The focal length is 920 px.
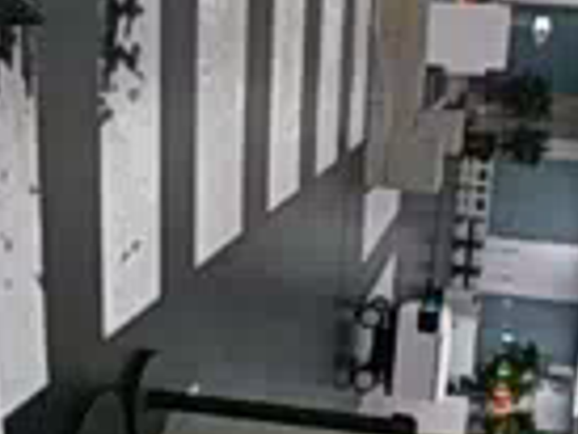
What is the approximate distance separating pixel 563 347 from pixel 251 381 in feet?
36.714

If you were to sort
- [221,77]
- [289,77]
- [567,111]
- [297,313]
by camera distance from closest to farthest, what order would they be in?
[221,77]
[289,77]
[297,313]
[567,111]

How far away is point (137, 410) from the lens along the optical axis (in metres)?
2.914

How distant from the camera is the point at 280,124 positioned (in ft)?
14.118

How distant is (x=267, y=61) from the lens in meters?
4.050

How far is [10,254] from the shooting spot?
215.5 cm

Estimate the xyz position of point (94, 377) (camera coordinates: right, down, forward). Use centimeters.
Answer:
(-54.8, 46.1, 265.6)

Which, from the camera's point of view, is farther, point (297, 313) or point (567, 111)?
point (567, 111)

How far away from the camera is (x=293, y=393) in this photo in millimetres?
5109

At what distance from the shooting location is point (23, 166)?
217.6 cm

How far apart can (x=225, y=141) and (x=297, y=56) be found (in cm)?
112.2

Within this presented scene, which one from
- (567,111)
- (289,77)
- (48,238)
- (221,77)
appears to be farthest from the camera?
(567,111)

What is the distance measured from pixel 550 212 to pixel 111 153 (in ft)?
40.884

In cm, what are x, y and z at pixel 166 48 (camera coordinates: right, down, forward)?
(-37.5, -52.6, 293.4)

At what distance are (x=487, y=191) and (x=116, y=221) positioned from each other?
40.372 feet

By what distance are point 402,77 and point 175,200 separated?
438.0 cm

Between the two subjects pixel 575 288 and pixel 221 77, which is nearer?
pixel 221 77

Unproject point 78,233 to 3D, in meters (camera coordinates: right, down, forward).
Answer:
(-0.548, 0.047, 2.465)

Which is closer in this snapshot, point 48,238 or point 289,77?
point 48,238

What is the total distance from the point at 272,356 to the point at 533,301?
10.613 meters

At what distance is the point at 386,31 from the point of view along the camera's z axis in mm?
6838

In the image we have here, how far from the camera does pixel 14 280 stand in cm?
219.2

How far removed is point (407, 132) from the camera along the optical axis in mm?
7136
